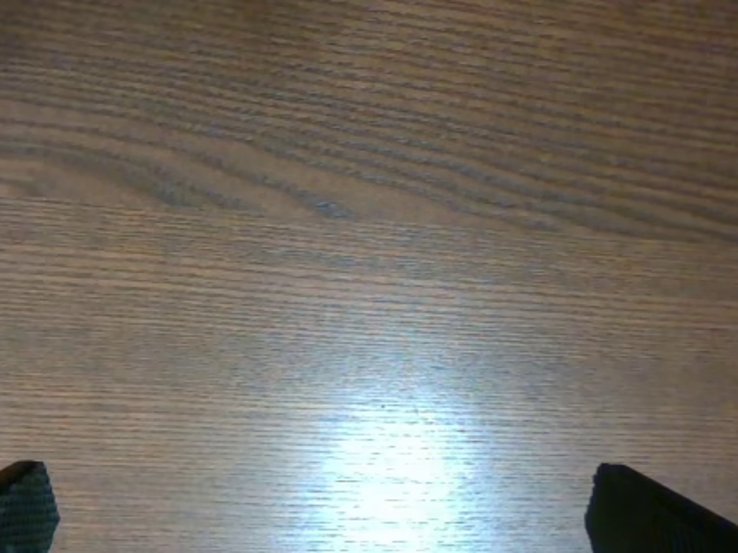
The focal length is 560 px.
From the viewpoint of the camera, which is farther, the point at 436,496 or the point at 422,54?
the point at 436,496

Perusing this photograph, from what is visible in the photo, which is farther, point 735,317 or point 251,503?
point 735,317

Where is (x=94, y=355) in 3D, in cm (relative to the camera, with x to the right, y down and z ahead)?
(-9.3, 2.7, 18.2)

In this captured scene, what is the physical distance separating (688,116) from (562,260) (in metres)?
0.065

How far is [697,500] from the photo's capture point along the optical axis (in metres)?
0.253

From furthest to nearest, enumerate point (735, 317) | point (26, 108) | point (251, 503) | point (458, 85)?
point (735, 317) > point (251, 503) > point (458, 85) > point (26, 108)

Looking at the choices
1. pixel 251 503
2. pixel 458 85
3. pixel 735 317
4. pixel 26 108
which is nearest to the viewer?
pixel 26 108

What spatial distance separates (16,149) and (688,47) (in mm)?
221

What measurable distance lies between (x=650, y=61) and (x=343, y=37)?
0.105 meters

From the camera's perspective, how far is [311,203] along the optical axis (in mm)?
185

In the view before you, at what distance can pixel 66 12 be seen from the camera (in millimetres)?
155

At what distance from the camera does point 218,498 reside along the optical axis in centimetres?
20.5

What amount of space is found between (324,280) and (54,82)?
0.341 feet

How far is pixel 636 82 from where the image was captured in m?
0.199

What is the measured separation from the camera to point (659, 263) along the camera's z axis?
219 mm

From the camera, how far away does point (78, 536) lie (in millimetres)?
197

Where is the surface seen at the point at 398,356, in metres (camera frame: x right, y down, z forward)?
(0.010, 0.029, 0.206)

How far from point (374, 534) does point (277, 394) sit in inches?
2.90

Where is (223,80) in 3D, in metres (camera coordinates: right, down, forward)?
(-0.045, -0.060, 0.169)

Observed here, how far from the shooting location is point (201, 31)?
16.5 centimetres

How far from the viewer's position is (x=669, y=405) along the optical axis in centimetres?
23.7

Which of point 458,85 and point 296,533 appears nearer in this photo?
point 458,85

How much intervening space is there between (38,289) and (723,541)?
18.3cm
